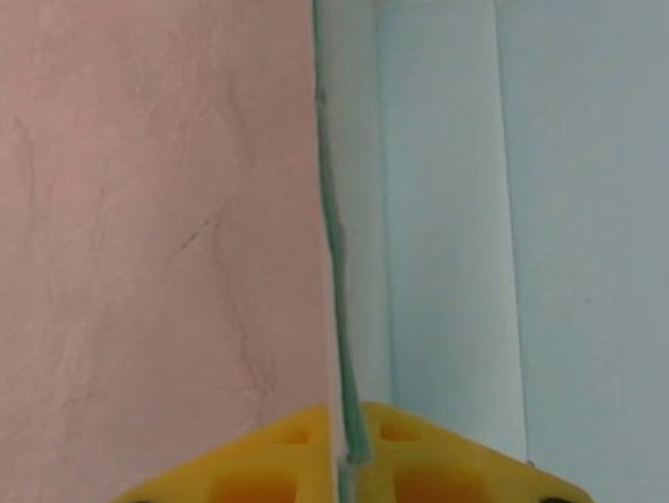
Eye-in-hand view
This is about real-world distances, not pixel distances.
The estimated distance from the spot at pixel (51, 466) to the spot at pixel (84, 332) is 6.7 centimeters.
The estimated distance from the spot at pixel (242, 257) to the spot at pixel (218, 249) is 1.2 centimeters.
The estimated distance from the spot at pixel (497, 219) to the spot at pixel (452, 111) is 3.8 centimeters.
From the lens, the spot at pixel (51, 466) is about 28.4 centimeters away.
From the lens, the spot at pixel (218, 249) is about 23.5 centimeters away.
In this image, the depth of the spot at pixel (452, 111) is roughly 18.8 centimeters.
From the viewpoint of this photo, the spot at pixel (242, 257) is 22.9 centimeters away.
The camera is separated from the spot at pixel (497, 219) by 18.1 centimeters.
